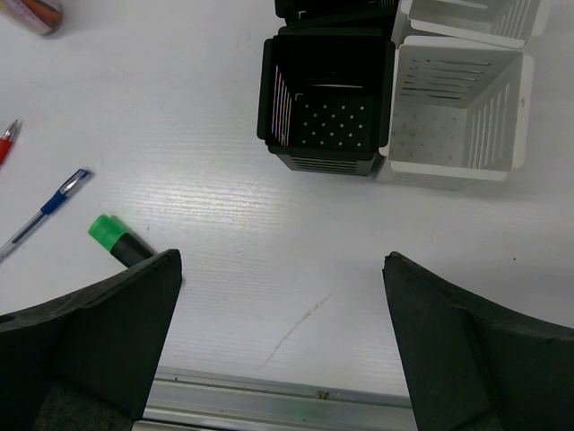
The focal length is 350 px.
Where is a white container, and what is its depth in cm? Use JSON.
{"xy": [503, 22], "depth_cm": 26.9}
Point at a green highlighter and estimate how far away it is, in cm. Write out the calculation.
Pixel: (108, 231)
Endpoints: (110, 253), (130, 231)
Apparent span = √((130 − 110)² + (253 − 231)²) = 30 px
True span ≈ 2.8 cm
Depth = focal length × true span ÷ apparent span = 350 × 2.8 ÷ 30 = 32.7 cm
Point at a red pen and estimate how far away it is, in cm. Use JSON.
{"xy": [6, 139], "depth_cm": 38.2}
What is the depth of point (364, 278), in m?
0.323
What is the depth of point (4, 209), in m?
0.383
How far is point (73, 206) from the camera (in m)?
0.370
